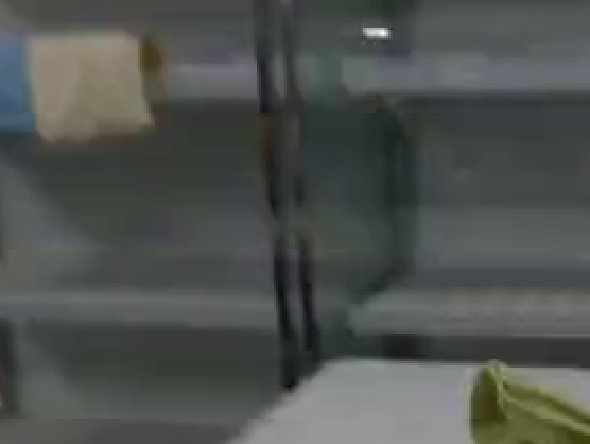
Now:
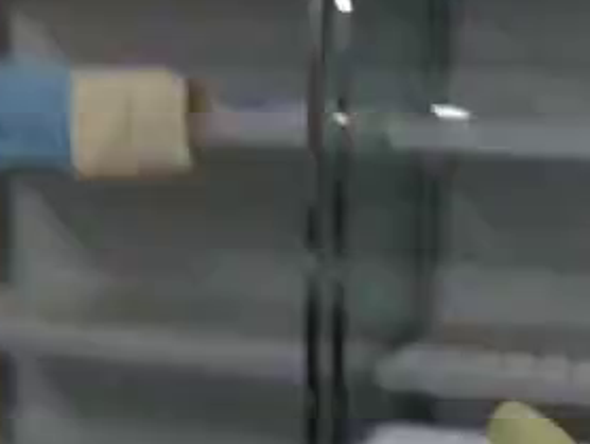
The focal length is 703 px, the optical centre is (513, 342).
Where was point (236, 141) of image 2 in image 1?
[195, 98]
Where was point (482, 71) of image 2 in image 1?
[446, 8]
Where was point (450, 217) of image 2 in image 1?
[422, 162]
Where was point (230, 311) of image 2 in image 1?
[212, 269]
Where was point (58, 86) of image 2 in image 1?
[16, 53]
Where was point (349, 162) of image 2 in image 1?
[301, 114]
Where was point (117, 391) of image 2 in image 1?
[115, 355]
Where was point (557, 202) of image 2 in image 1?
[526, 139]
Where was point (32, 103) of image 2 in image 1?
out of view
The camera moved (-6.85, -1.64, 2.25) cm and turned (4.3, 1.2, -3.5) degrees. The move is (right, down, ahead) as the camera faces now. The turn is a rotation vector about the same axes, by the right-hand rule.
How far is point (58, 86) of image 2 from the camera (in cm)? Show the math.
In image 1: (16, 53)
Lens distortion: too large to triangulate
Depth ≈ 108.1 cm
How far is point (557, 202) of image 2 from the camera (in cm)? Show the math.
In image 1: (526, 139)
Lens distortion: small
With the camera's turn undone = (526, 139) rotated by (-4.3, -1.2, 3.5) degrees = (522, 196)
Disparity in x = 522 - 557 = -35 px
Pixels from centre = 522 - 513 = 9 px
Depth = (focal length × move right - pixels from centre × move ahead) / disparity = (703 × (-6.85) - 9 × 2.25) / (-35) = (-4815.55 - 20.25) / (-35) = -4835.8 / (-35) = 138.2 cm
